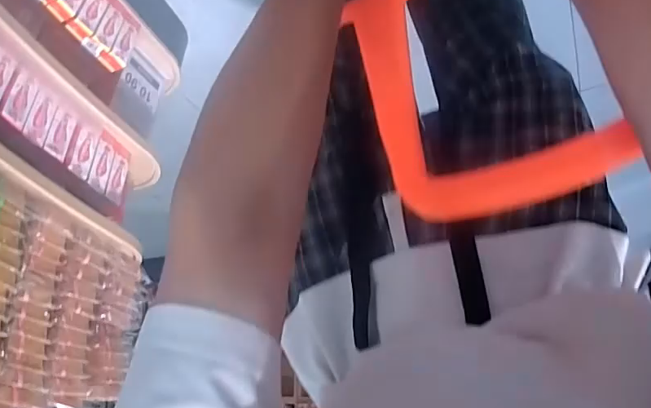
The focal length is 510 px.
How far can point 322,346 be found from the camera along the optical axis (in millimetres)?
507

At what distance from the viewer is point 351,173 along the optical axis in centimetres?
55.2

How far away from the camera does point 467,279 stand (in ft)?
1.390

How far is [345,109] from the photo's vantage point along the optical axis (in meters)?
0.590

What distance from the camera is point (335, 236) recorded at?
0.552 meters

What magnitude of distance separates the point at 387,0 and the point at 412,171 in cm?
17.1

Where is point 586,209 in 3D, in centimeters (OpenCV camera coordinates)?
(25.0, 1.4, 44.2)

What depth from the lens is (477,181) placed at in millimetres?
363

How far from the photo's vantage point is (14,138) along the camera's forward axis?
75.4cm

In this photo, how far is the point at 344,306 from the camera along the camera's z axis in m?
0.504

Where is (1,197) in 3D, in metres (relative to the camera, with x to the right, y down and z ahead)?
(-0.534, 0.015, 0.713)

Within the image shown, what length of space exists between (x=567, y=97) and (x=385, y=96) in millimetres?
220

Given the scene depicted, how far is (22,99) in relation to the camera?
777 mm

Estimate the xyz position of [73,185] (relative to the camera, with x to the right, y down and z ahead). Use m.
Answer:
(-0.479, -0.016, 0.881)
